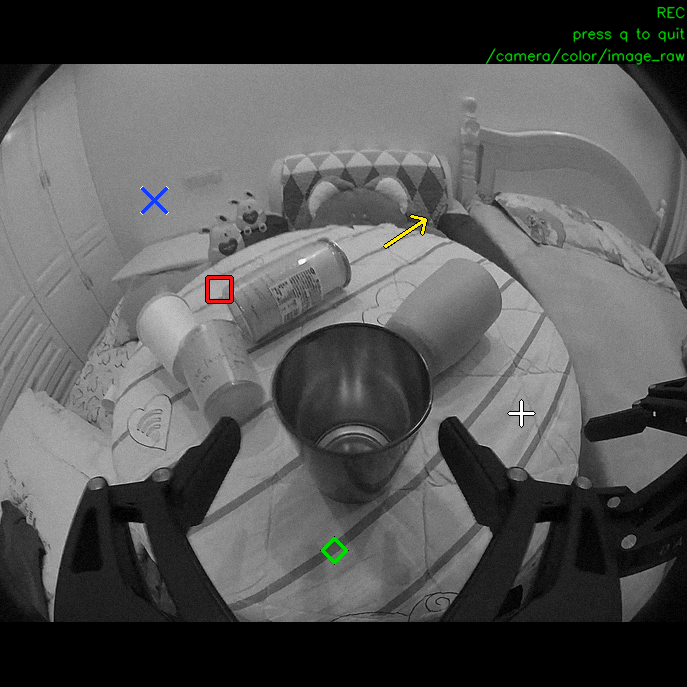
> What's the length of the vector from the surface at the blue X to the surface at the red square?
My estimate is 144.7 cm.
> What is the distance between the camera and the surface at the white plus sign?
Looks like 18.4 cm.
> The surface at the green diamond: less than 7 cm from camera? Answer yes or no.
no
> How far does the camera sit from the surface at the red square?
35.5 cm or so.
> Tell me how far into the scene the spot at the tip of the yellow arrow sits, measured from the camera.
About 89.1 cm.
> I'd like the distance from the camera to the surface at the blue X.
About 113.5 cm.
